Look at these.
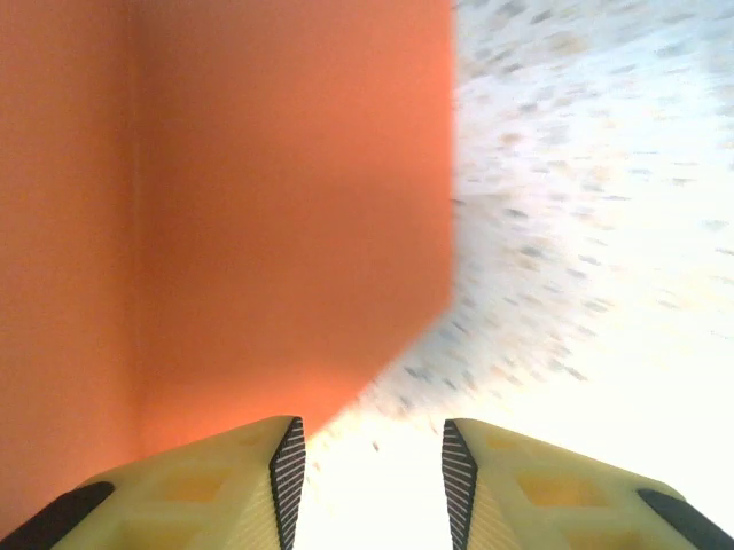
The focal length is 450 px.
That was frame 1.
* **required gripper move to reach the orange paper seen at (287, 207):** Left 2.5 centimeters; up 3.2 centimeters; forward 5.5 centimeters
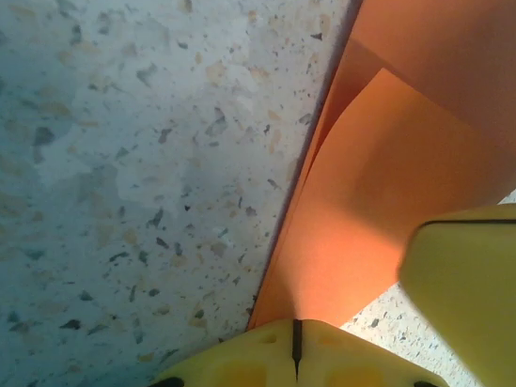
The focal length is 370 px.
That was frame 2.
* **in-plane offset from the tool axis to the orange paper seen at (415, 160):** Right 3.2 centimeters; up 3.8 centimeters
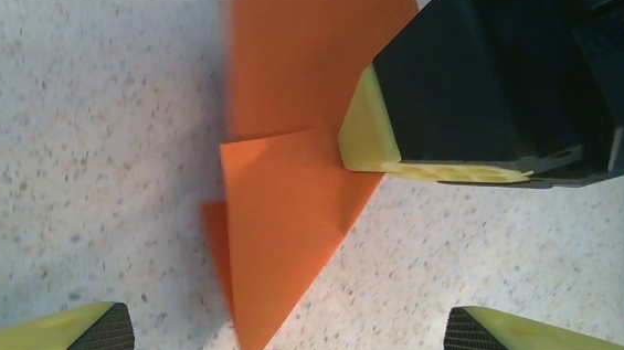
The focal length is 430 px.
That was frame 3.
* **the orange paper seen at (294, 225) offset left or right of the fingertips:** Right 0.2 centimeters
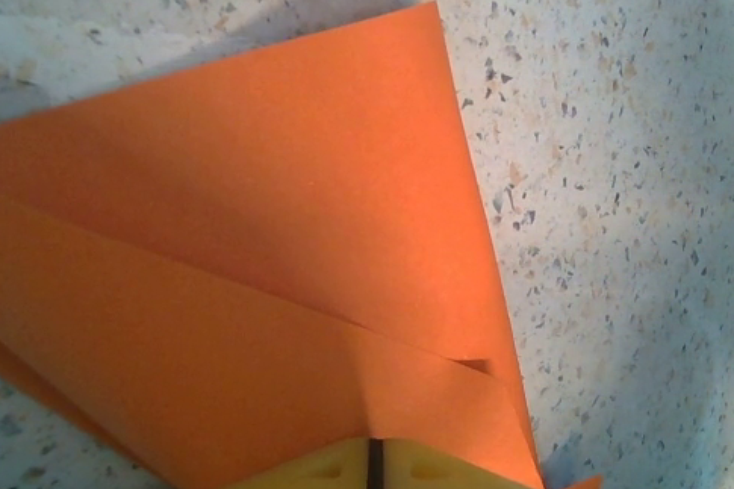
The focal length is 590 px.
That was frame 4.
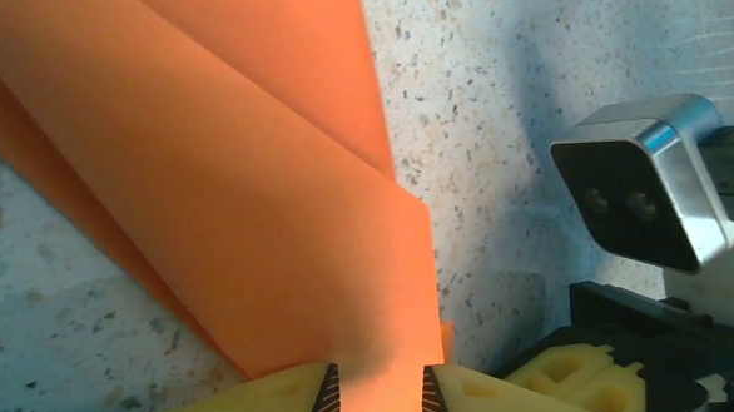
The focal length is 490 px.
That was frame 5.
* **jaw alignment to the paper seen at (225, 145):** Left 2.6 centimeters; up 4.6 centimeters
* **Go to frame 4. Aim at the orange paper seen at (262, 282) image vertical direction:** Up
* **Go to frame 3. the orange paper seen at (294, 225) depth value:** 17.8 centimeters
